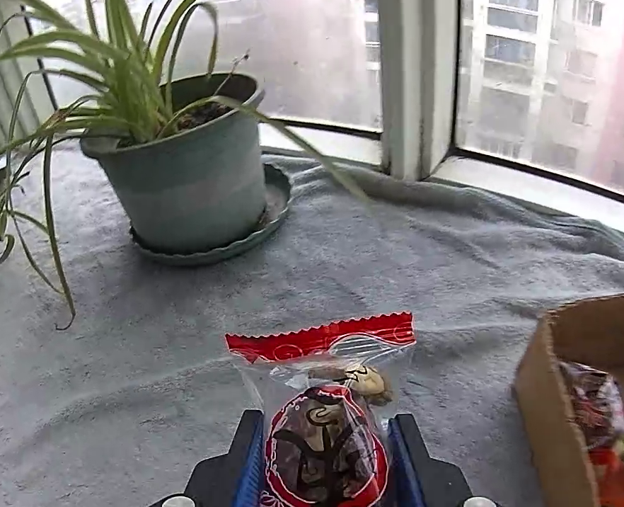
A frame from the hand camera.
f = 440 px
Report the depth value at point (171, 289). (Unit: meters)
0.323

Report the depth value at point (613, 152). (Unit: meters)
0.310

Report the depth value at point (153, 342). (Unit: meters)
0.286

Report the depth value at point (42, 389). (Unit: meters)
0.262

